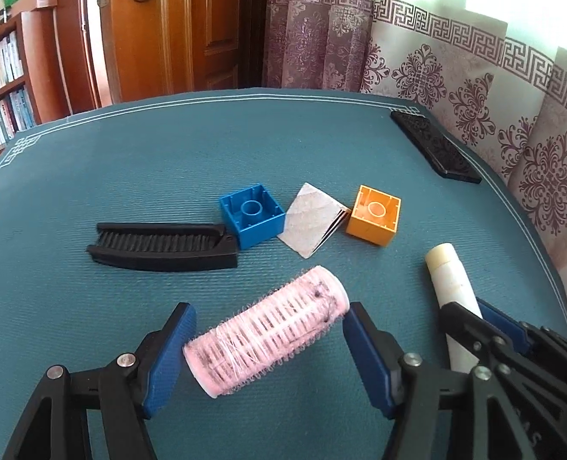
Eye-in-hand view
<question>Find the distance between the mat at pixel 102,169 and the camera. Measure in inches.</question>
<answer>8.5 inches.</answer>
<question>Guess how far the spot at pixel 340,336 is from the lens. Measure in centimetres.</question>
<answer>13.7 centimetres.</answer>
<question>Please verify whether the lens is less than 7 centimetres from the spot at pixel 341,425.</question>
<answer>No.</answer>
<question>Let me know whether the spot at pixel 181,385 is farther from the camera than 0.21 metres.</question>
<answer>No.</answer>
